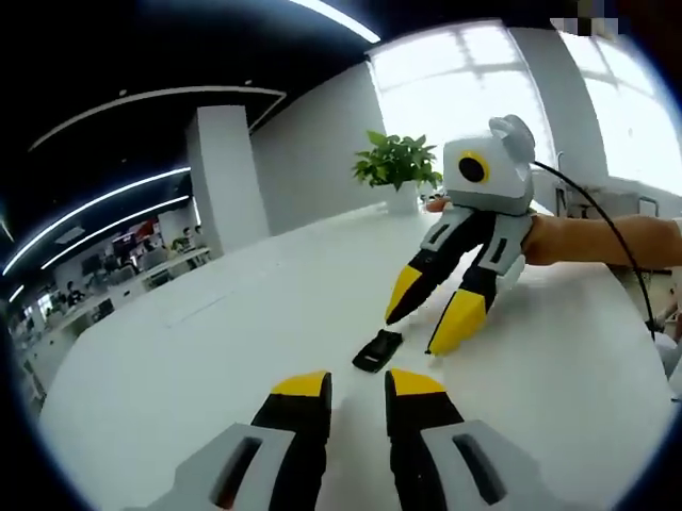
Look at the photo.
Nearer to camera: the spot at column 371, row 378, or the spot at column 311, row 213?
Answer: The spot at column 371, row 378
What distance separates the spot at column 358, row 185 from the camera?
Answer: 243 cm
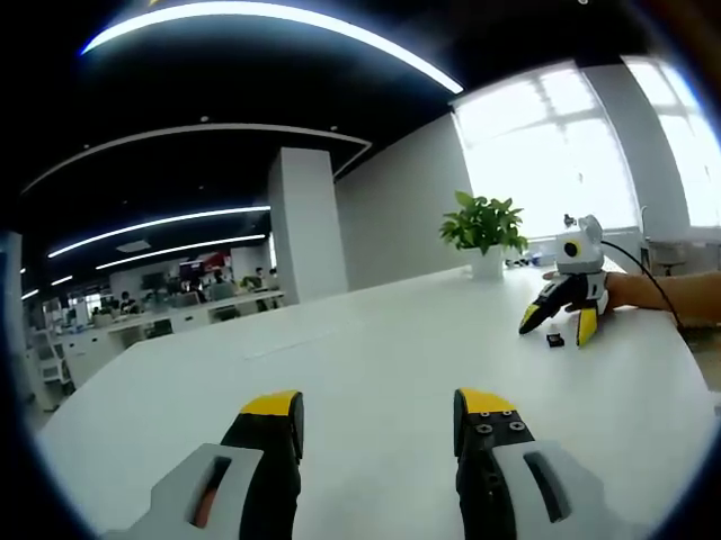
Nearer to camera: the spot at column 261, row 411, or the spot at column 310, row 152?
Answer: The spot at column 261, row 411
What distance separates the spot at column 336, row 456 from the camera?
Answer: 12 cm
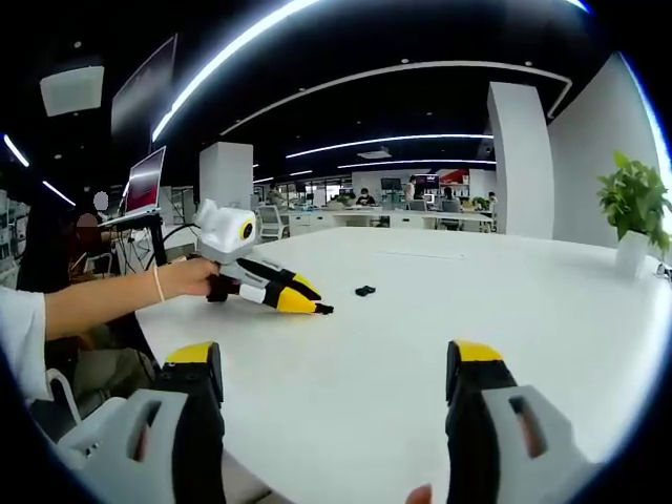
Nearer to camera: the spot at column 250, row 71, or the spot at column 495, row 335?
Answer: The spot at column 495, row 335
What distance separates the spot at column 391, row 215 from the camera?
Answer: 257 cm
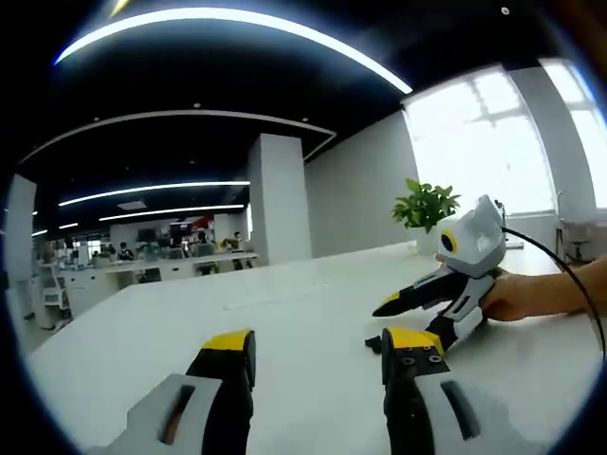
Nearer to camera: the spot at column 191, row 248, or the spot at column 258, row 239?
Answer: The spot at column 258, row 239
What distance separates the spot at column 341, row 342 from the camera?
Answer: 21 cm
